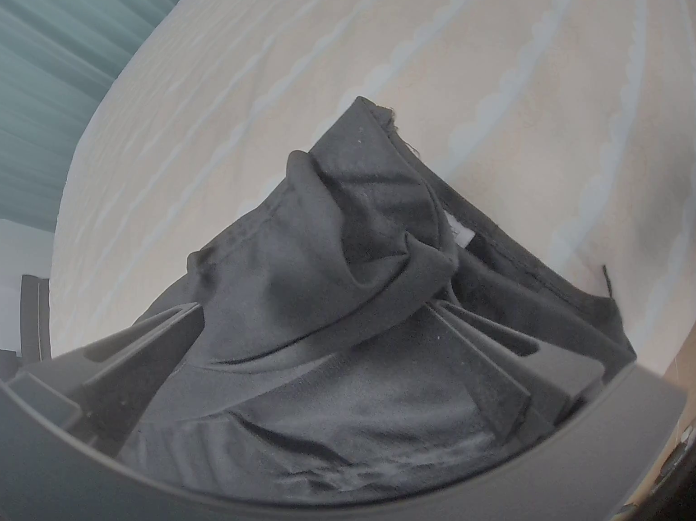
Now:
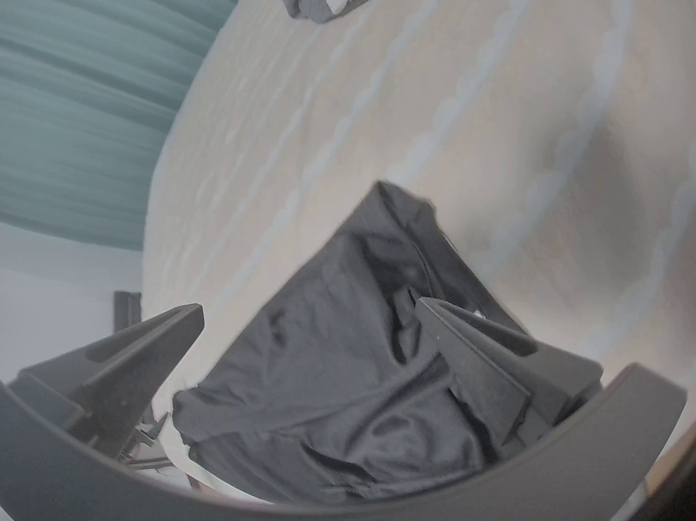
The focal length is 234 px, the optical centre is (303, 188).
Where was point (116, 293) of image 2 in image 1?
[24, 277]
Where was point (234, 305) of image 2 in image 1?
[153, 260]
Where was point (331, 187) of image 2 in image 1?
[282, 114]
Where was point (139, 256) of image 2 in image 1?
[51, 235]
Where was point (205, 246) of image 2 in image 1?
[127, 201]
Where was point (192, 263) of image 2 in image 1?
[110, 223]
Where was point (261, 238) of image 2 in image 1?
[195, 177]
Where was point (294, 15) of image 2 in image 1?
out of view
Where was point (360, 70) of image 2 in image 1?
[324, 22]
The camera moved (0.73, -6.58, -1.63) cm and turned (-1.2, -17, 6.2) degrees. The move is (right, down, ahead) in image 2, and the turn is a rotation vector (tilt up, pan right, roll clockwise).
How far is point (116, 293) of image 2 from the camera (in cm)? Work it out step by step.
Same point in image 1: (24, 277)
Lens distortion: too large to triangulate
Depth ≈ 173.0 cm
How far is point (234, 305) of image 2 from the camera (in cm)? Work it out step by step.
Same point in image 1: (153, 260)
Lens distortion: too large to triangulate
Depth ≈ 27.9 cm
